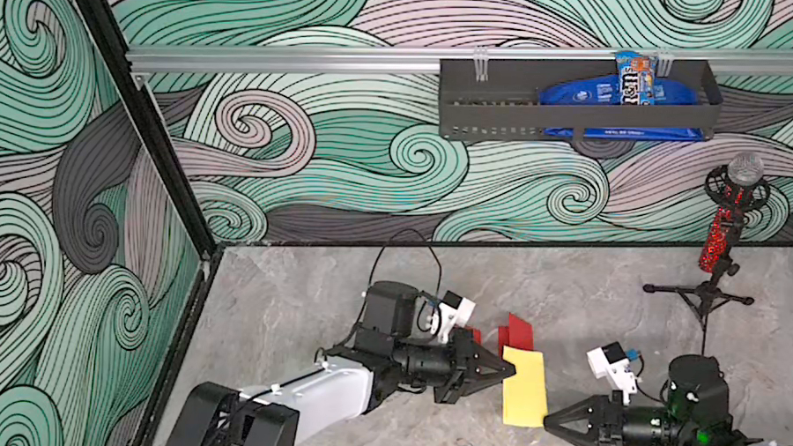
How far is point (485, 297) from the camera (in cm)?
115.7
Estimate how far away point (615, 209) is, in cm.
121.3
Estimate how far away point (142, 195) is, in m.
1.06
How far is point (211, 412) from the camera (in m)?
0.52
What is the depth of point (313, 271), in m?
1.20
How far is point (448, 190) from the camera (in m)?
1.19
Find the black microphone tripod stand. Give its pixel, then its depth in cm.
(704, 298), 107.7 cm
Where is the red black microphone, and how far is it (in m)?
(739, 186), 0.969 m
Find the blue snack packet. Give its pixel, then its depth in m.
(635, 80), 0.917 m
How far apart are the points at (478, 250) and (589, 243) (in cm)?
22.6
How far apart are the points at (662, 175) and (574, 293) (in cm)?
26.7
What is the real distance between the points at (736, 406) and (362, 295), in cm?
65.9
